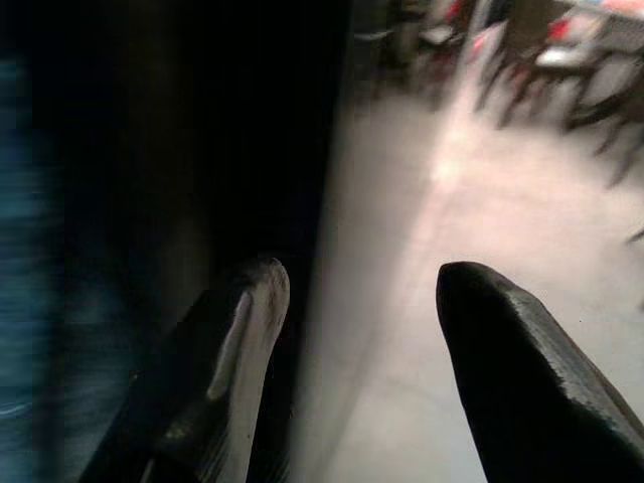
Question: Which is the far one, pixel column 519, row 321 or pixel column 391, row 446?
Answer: pixel column 391, row 446

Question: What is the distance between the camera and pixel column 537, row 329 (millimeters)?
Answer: 68

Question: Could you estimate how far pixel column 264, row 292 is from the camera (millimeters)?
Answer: 83

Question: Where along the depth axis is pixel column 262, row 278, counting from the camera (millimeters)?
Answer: 85

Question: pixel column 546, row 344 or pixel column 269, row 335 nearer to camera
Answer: pixel column 546, row 344

